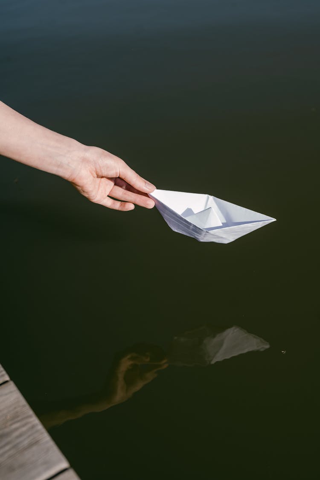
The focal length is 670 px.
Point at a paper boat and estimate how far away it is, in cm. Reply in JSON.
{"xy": [207, 216], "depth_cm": 105.6}
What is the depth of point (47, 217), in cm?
132.0
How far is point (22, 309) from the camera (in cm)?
115.1
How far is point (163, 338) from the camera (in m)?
1.07
